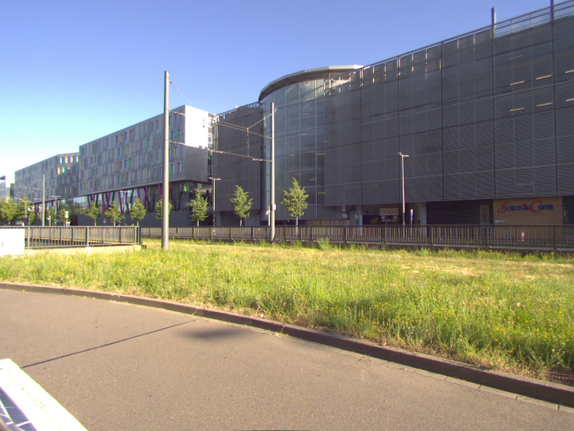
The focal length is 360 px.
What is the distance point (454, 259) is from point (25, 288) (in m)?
15.3

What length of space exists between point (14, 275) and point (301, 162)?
1905 inches

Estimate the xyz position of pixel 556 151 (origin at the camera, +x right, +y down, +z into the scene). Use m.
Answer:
(26.79, -6.16, 36.24)

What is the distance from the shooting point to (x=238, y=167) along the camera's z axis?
67166mm

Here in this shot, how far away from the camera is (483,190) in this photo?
1626 inches

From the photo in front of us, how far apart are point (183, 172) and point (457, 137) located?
56.2m

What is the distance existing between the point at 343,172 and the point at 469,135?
1666 cm

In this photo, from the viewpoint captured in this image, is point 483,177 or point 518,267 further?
point 483,177

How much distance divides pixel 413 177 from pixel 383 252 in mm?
29230

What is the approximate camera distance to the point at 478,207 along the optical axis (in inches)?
1755

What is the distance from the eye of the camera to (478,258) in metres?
15.5

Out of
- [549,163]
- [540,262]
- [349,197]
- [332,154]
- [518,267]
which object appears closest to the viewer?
[518,267]

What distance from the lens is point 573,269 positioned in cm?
1111

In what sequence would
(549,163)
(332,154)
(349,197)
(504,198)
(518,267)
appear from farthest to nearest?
(332,154) > (349,197) > (504,198) > (549,163) > (518,267)

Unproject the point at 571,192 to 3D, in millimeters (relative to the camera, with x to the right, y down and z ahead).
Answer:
(27613, -2168, 35454)

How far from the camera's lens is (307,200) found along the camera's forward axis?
55.4 metres

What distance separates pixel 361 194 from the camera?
167 feet

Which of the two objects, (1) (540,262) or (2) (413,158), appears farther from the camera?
(2) (413,158)

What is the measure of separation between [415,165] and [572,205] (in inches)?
628

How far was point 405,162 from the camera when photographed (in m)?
46.0

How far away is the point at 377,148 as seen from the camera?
1912 inches

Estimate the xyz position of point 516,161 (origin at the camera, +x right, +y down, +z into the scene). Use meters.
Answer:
(24.37, -5.54, 38.59)

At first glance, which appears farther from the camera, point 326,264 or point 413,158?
point 413,158
